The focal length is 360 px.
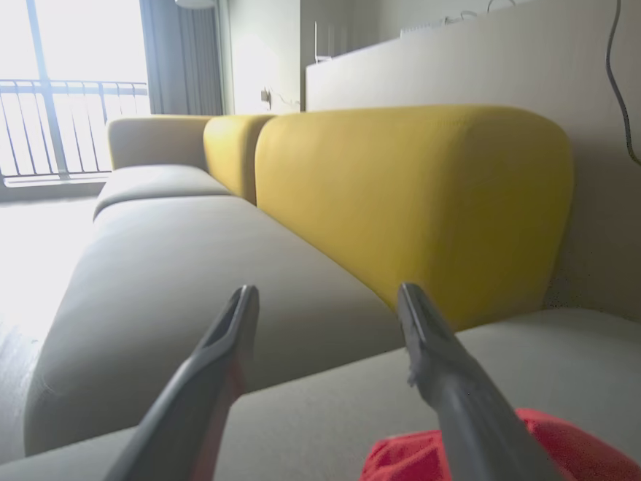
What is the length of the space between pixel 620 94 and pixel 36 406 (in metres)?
0.975

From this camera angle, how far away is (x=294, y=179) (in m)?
1.100

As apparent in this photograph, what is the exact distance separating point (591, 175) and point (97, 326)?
0.864 m

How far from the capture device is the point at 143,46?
3098 mm

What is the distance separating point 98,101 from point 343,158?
3293 mm

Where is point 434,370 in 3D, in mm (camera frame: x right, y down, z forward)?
(25, 29, 76)

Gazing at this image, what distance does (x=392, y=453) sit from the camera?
22.4 centimetres

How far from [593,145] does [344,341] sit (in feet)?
1.853

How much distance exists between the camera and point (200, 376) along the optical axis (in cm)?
7.2

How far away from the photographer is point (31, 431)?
1.378 ft

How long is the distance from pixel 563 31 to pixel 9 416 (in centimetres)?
145.2

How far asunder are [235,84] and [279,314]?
2.677 metres

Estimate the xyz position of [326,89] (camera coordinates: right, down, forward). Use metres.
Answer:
(0.026, -0.648, 1.572)

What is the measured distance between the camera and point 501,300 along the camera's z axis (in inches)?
24.99

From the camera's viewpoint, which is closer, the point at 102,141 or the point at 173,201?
the point at 173,201

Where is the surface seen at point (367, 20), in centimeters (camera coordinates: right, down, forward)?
(21.0, -98.1, 163.7)

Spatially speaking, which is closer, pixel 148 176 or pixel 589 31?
pixel 589 31

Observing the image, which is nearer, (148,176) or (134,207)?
(134,207)

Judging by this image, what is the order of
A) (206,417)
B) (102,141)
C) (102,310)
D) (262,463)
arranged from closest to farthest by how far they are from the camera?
(206,417)
(262,463)
(102,310)
(102,141)

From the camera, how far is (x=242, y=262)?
2.458ft

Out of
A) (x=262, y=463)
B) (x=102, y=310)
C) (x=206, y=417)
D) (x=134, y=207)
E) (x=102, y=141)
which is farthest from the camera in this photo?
(x=102, y=141)

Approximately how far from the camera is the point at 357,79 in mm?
1340

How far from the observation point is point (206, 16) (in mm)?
3225
